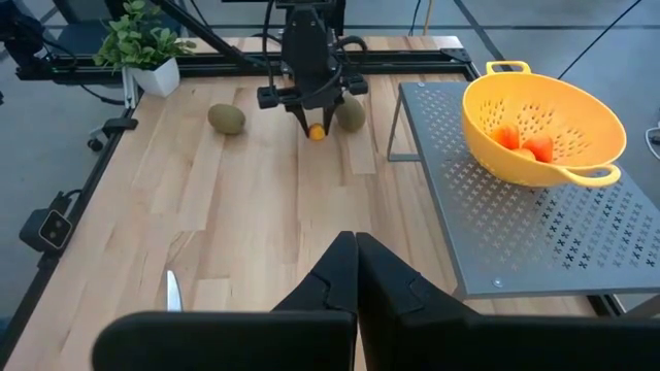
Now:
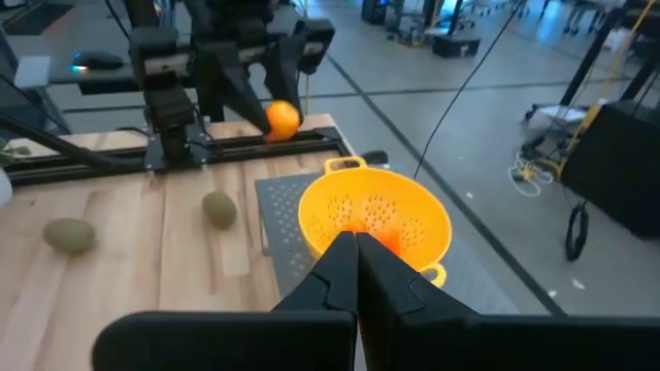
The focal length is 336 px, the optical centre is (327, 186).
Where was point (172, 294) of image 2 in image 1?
[308, 182]
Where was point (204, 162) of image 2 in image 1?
[335, 70]
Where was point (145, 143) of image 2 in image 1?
[280, 49]
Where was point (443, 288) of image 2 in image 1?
[593, 202]
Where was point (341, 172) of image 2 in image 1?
[504, 74]
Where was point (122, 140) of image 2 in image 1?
[258, 45]
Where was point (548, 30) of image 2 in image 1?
out of view
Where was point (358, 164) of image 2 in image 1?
[521, 69]
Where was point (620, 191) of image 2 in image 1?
out of view
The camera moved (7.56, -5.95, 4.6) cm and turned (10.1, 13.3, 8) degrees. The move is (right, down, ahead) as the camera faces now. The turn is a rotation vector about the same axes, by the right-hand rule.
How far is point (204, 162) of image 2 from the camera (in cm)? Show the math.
In image 1: (335, 70)
Lens distortion: small
With the camera's turn undone = (335, 70) rotated by (-10.1, -13.3, -8) degrees = (245, 136)
Parallax in x = 245 - 204 = 41 px
Pixels from centre = 245 - 327 = -82 px
Depth = (focal length × move right - pixels from centre × move ahead) / parallax = (336 × 7.56 - (-82) × 4.6) / 41 = (2540.16 - (-377.2)) / 41 = 2917.36 / 41 = 71.2 cm
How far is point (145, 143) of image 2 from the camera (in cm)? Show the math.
In image 1: (280, 49)
Lens distortion: small
With the camera's turn undone = (280, 49) rotated by (-10.1, -13.3, -8) degrees = (186, 121)
Parallax in x = 186 - 145 = 41 px
Pixels from centre = 186 - 327 = -141 px
Depth = (focal length × move right - pixels from centre × move ahead) / parallax = (336 × 7.56 - (-141) × 4.6) / 41 = (2540.16 - (-648.6)) / 41 = 3188.76 / 41 = 77.8 cm
